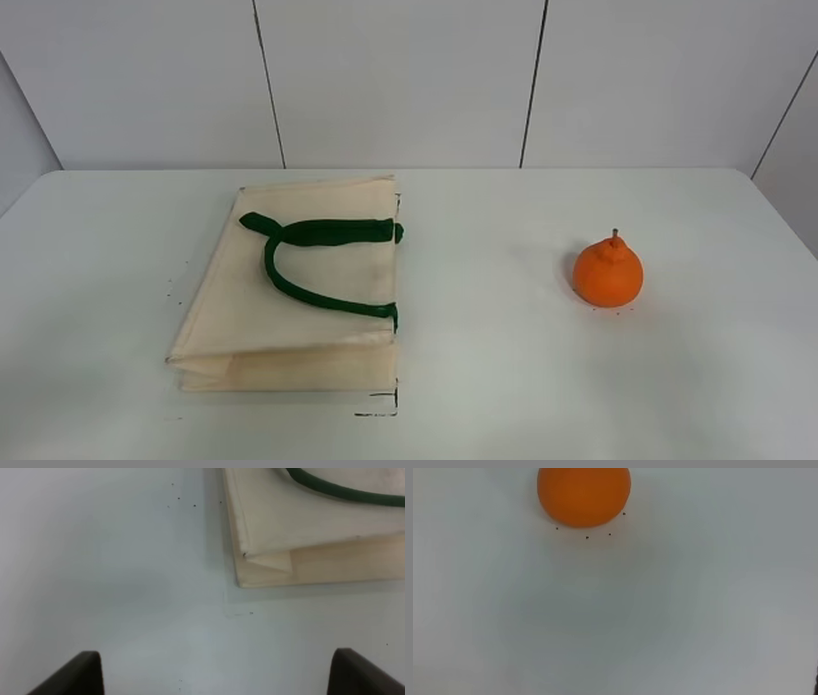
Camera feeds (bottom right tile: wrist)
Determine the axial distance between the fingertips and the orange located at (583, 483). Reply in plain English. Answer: In the pointing direction, the distance still to close between the jaws and the orange located at (583, 483) is 30.8 cm.
